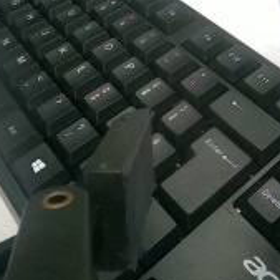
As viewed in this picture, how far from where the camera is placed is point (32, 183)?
0.490 feet

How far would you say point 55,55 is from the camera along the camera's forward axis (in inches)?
7.30

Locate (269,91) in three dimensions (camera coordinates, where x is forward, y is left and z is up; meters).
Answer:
(0.150, -0.056, 0.021)

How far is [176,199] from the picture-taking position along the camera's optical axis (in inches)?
5.23

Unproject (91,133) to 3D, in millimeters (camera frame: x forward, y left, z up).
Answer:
(156, 19, 3)

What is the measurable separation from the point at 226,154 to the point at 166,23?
84mm

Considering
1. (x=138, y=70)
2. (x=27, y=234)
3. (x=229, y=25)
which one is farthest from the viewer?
(x=229, y=25)

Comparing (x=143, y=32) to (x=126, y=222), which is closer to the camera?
(x=126, y=222)

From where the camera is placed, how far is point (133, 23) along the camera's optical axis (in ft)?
0.621

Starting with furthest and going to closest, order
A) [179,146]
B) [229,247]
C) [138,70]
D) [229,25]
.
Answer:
[229,25] > [138,70] > [179,146] > [229,247]

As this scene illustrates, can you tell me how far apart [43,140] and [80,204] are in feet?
0.324

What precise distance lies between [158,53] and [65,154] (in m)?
0.066

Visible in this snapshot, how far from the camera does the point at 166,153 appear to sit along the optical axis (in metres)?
0.144

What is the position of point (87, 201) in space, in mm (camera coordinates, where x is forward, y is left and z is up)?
(72, 10, -12)

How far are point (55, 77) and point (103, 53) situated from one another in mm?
26

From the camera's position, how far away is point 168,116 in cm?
15.3

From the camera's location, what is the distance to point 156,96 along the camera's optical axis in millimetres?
159

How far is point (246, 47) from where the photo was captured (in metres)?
0.171

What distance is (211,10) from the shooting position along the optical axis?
0.728 feet

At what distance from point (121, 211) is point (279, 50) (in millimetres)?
159

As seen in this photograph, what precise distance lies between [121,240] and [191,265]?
5.5 centimetres

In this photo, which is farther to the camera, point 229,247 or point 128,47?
point 128,47

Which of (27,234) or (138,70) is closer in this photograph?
(27,234)
